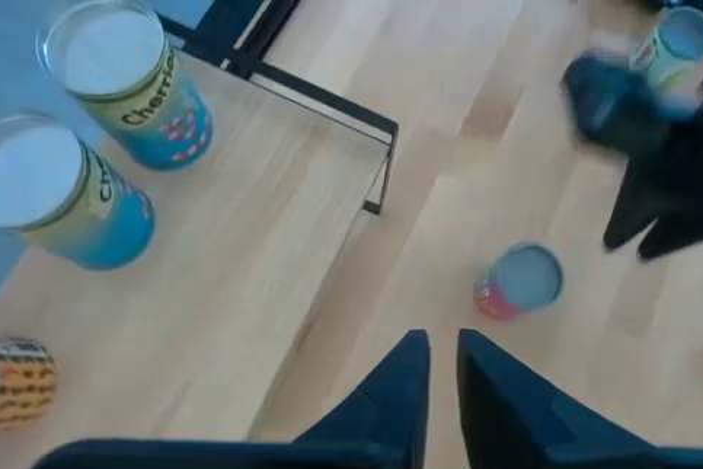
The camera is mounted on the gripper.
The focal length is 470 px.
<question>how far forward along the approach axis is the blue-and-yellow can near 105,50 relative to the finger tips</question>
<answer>196 millimetres</answer>
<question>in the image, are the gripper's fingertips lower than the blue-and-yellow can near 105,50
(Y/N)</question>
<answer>Y</answer>
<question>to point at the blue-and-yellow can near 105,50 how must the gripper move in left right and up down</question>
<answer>left 177 millimetres, up 81 millimetres</answer>
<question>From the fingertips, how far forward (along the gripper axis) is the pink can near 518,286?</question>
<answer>296 millimetres</answer>
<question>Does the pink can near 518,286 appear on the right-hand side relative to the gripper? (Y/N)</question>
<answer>Y</answer>
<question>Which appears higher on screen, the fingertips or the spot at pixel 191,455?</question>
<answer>the fingertips</answer>
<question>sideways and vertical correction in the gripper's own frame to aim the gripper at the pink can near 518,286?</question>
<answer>right 99 millimetres, down 105 millimetres</answer>
